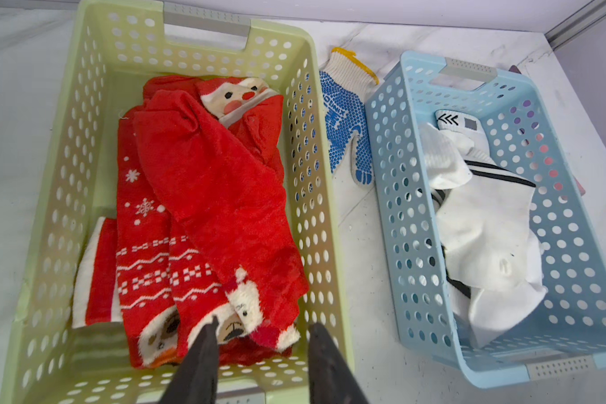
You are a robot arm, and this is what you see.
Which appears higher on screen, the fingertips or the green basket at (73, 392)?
the fingertips
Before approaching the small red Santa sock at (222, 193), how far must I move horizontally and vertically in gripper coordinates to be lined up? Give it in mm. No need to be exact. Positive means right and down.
-36, 37
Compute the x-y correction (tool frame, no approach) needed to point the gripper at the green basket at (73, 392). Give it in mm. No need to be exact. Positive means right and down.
-127, 124
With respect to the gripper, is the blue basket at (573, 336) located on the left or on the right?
right
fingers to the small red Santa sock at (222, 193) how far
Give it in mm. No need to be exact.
154
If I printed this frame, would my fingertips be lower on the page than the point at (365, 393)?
no
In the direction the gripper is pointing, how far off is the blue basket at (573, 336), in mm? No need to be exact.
147
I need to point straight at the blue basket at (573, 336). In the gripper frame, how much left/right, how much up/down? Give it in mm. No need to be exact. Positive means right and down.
324, 203
